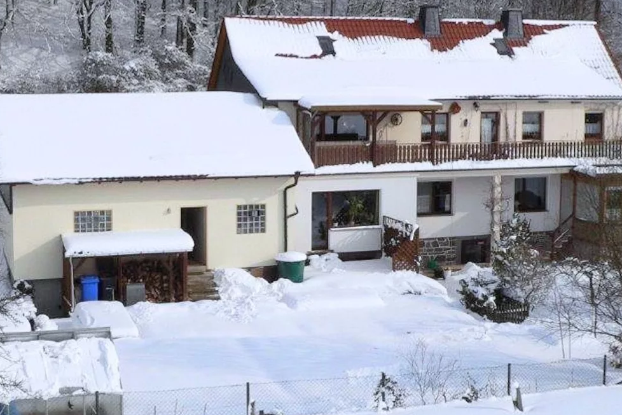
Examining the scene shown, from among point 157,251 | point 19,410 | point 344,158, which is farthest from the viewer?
point 344,158

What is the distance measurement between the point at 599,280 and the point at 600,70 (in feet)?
43.2

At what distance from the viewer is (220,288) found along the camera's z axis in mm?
23718

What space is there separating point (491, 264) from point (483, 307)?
395cm

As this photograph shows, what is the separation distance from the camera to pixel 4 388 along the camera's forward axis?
14773 millimetres

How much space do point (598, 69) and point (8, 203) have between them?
2011cm

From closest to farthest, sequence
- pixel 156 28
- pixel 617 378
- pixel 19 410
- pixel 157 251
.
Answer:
pixel 19 410 < pixel 617 378 < pixel 157 251 < pixel 156 28

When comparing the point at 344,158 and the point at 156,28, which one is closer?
the point at 344,158

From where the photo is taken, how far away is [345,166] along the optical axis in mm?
27107

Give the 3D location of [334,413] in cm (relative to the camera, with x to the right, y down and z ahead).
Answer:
(38, 332, 1581)

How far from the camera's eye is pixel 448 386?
57.8ft

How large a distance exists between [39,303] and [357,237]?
29.7 feet

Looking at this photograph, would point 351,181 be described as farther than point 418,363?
Yes

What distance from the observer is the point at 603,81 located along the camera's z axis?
104ft

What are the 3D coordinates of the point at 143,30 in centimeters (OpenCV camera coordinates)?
(-755, -794, 4335)

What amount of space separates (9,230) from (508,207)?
14.8 m

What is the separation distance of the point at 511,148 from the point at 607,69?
6635 mm

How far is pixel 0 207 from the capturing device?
26.5 meters

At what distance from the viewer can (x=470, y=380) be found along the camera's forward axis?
1768cm

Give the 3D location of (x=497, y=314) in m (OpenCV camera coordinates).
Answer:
(4.32, 2.48, 22.59)

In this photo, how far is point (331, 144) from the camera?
1079 inches

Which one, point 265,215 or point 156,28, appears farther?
point 156,28

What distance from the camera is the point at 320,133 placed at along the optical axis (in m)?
28.7
